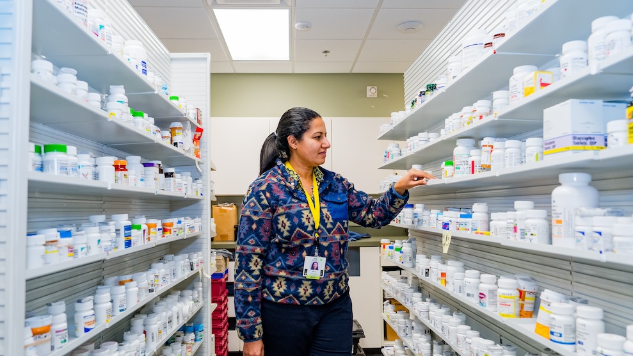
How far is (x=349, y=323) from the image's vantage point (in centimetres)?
213

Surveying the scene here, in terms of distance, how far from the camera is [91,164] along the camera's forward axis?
5.85 feet

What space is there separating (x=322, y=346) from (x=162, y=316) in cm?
120

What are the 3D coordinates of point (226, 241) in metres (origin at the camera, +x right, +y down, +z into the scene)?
(-1.13, 0.79, 5.32)

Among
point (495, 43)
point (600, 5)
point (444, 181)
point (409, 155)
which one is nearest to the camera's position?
point (600, 5)

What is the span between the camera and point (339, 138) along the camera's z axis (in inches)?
221

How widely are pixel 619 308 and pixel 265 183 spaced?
1518 mm

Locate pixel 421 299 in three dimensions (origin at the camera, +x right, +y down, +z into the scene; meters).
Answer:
(0.74, 0.86, 3.06)

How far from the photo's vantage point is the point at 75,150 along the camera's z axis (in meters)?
1.66

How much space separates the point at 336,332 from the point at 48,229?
1.31m

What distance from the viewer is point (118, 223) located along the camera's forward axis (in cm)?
208

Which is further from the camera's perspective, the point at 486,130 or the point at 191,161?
the point at 191,161

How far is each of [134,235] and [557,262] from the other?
203cm

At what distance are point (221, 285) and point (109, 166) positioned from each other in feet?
8.82

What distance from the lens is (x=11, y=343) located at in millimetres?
1233

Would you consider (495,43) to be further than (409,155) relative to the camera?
No

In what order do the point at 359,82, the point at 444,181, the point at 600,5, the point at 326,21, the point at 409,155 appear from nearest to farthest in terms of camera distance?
1. the point at 600,5
2. the point at 444,181
3. the point at 409,155
4. the point at 326,21
5. the point at 359,82

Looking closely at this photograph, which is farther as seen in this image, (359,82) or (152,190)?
(359,82)

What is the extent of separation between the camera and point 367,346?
5119 mm

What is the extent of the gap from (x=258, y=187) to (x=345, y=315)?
2.50 feet

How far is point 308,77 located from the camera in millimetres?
6040

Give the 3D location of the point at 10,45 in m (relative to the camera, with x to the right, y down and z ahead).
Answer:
(-0.93, -0.40, 1.28)

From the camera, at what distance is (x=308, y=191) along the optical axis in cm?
223
